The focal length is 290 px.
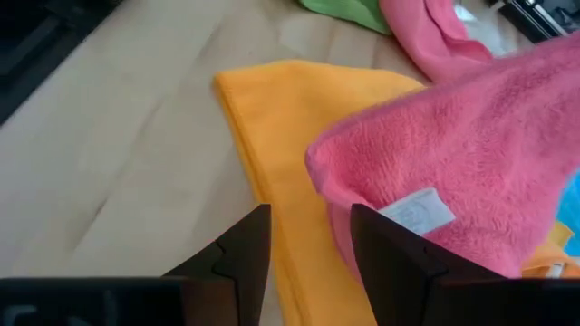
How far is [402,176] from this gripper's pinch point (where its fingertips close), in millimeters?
71

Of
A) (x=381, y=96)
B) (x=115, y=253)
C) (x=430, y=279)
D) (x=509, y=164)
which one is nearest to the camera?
(x=430, y=279)

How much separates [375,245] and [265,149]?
12.5cm

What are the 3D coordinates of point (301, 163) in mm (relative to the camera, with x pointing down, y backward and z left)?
(-1, -207, -9)

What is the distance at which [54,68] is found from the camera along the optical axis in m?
0.16

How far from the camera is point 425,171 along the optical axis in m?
0.16

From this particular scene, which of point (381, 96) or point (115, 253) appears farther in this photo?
point (381, 96)

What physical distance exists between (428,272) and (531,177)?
0.510 feet

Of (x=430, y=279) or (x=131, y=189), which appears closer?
(x=430, y=279)

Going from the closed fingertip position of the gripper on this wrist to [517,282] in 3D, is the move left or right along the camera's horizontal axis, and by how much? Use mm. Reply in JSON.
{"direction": "right", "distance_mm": 21}

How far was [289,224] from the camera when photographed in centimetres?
18.9

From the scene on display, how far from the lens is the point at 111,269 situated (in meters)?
0.14

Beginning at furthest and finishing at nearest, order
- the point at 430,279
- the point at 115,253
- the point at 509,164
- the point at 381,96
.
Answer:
the point at 381,96 > the point at 509,164 > the point at 115,253 > the point at 430,279

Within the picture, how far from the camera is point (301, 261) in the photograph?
18.4 centimetres

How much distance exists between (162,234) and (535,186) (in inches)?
8.34

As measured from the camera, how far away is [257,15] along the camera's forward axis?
24.3 cm

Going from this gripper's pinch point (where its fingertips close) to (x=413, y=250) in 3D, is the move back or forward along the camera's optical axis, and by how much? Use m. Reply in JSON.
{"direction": "back", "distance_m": 0.040}

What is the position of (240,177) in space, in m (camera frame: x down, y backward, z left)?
(0.009, -0.188, 0.030)

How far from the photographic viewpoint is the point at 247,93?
0.674ft

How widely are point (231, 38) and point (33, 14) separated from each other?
4.58 inches

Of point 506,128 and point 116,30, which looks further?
point 116,30

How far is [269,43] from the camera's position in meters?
0.24

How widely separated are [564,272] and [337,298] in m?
0.20

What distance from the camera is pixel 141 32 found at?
19.0 centimetres

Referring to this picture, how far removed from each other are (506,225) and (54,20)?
0.28m

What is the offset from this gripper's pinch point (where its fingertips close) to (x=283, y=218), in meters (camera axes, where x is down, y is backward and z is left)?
(0.016, -0.079, 0.014)

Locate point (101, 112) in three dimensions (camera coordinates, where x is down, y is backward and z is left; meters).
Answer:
(-0.029, -0.162, 0.104)
